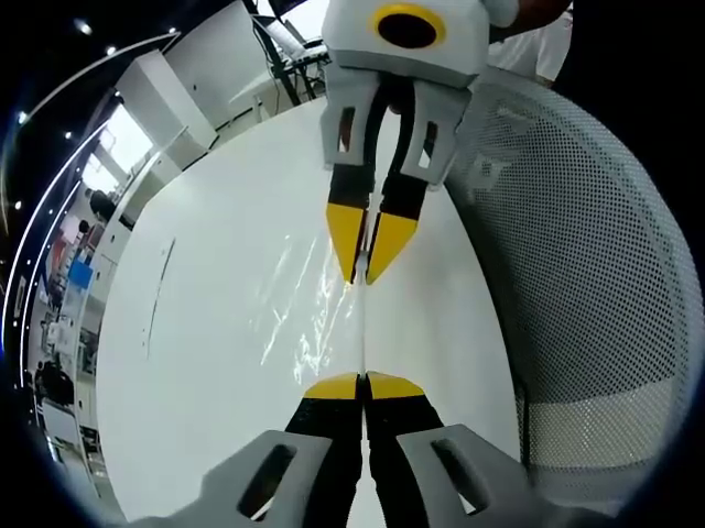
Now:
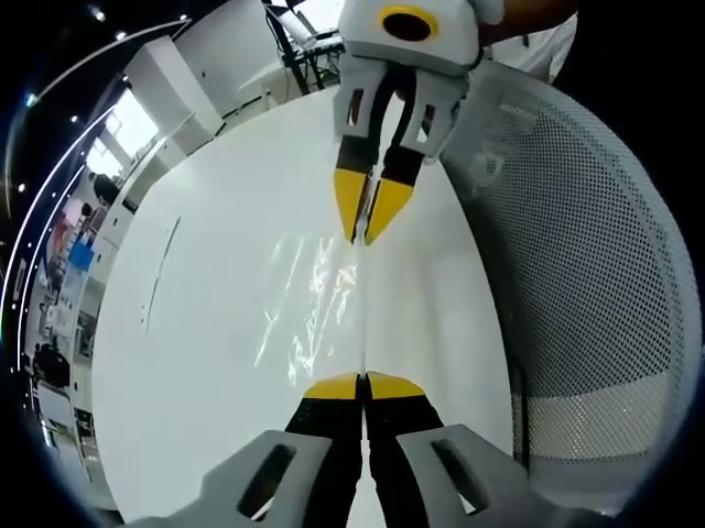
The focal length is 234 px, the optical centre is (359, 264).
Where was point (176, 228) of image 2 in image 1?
[172, 249]
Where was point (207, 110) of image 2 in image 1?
[200, 123]
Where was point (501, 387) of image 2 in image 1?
[505, 392]
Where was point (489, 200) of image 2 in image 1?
[486, 205]
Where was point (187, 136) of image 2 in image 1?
[181, 151]
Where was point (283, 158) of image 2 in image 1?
[277, 171]
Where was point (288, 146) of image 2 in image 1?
[281, 159]
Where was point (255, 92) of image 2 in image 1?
[246, 104]
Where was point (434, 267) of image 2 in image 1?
[433, 276]
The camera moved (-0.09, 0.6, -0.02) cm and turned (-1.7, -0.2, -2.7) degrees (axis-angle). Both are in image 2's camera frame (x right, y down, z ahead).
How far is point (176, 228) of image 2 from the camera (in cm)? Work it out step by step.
In image 1: (172, 249)
Lens distortion: too large to triangulate
Depth by eye ~ 44.3 cm
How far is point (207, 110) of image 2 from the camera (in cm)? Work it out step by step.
In image 1: (200, 123)
Lens distortion: too large to triangulate
Depth by eye ~ 274.7 cm
